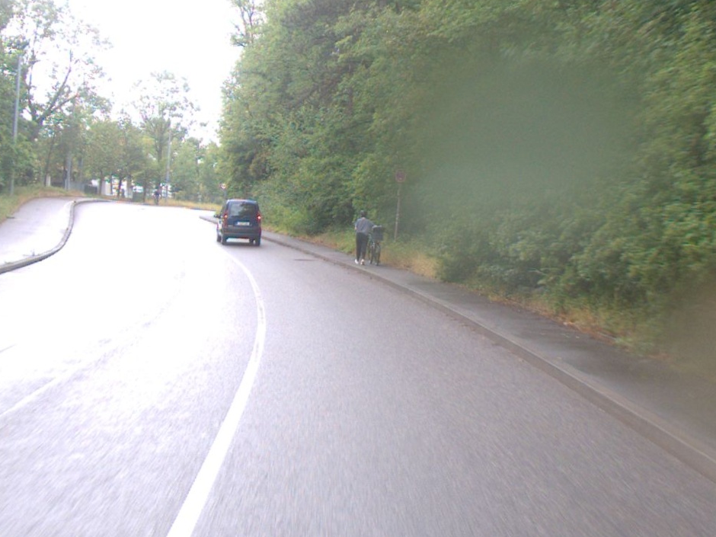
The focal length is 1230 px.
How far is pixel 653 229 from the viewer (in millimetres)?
13470

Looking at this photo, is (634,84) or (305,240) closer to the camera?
(634,84)

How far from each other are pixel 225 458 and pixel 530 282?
47.1 ft

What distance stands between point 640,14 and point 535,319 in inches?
175

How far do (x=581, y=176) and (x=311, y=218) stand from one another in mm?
43356

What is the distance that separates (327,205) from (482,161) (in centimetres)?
3292

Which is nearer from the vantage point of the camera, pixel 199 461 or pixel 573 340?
pixel 199 461

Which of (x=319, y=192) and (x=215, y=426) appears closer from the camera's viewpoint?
(x=215, y=426)

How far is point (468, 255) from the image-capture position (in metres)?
27.4

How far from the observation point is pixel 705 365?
40.3ft

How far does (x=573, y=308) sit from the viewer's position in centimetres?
1873

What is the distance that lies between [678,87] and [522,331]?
142 inches

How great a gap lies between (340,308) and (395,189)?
65.1ft

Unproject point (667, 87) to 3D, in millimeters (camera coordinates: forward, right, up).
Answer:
(15432, 3932, 2194)

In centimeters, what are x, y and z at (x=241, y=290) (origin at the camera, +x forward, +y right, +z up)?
(2636, -249, -45)

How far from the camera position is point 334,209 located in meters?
50.3

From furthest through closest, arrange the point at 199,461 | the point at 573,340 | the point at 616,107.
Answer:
the point at 616,107, the point at 573,340, the point at 199,461

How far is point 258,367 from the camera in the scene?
518 inches

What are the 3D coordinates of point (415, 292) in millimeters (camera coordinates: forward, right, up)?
(25433, 1198, -476)

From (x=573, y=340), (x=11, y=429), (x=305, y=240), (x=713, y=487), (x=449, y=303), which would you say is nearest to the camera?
(x=713, y=487)

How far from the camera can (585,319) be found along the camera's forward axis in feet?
58.1

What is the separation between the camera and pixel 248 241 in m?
51.0

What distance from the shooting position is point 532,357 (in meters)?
14.2
